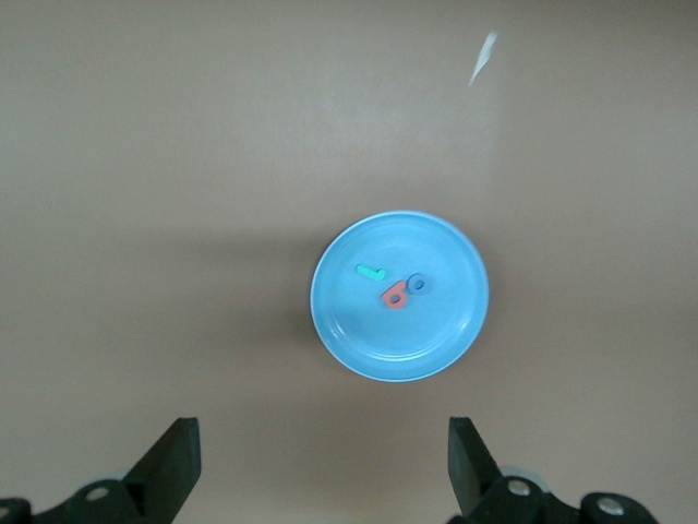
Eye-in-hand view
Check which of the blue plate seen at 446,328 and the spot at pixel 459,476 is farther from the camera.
I'd go with the blue plate seen at 446,328.
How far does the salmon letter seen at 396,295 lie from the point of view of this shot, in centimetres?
48.9cm from the camera.
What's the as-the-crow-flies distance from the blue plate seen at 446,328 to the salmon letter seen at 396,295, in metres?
The distance is about 0.071m.
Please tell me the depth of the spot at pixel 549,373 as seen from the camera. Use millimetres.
About 523mm.
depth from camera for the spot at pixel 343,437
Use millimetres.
The camera is 529mm from the spot at pixel 343,437.
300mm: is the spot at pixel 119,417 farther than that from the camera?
yes
